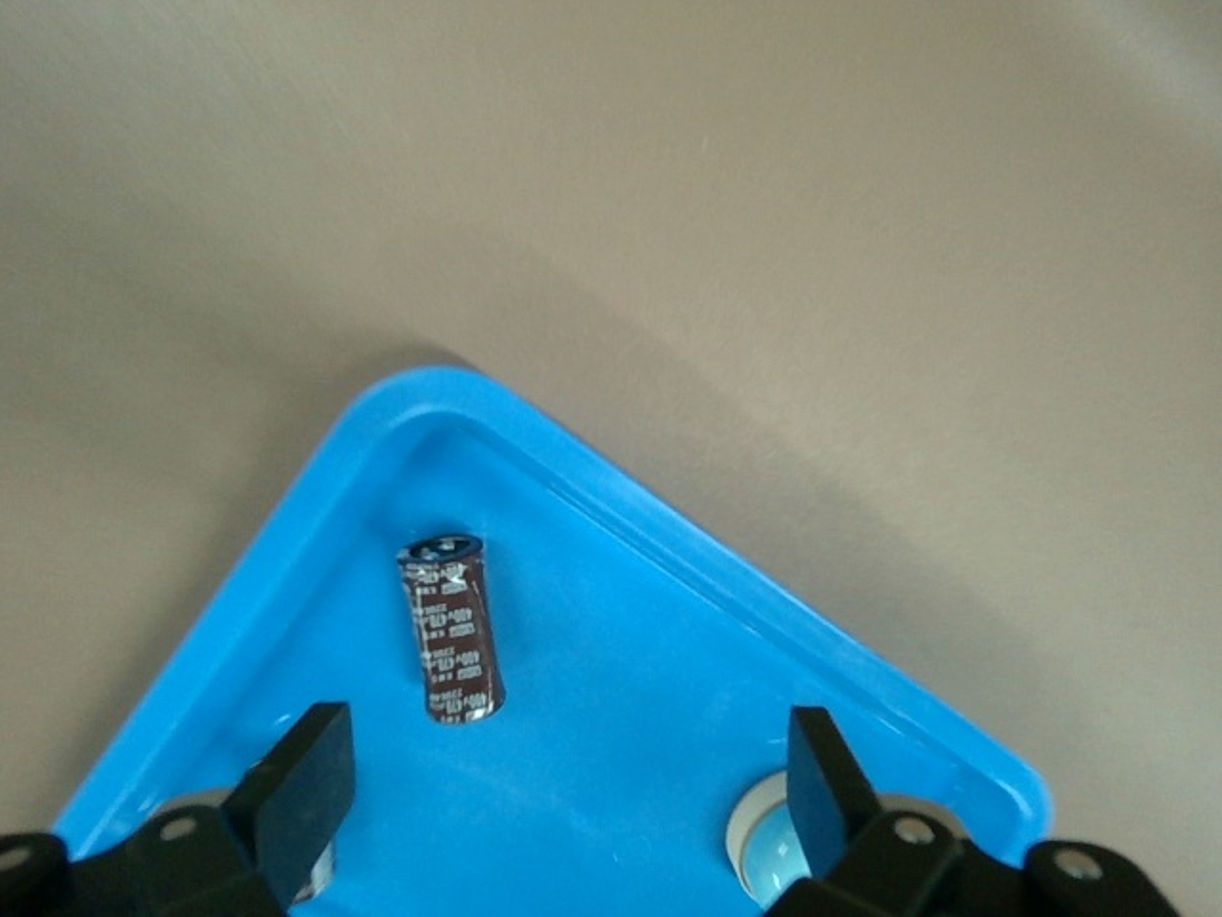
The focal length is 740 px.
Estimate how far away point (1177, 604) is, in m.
0.326
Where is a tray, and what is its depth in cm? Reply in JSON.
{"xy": [631, 765], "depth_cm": 30.2}
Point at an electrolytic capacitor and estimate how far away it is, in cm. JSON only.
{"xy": [453, 629], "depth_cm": 25.5}
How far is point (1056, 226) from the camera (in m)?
0.276
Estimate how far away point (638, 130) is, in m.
0.248
